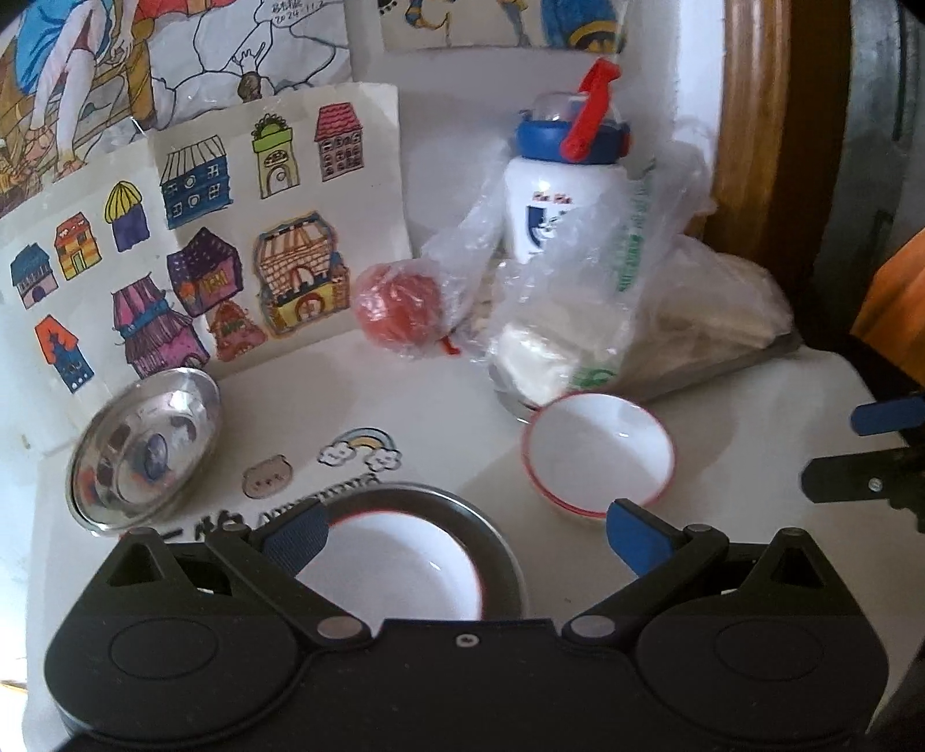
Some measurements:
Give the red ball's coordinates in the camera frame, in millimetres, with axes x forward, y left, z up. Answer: [318, 54, 73]
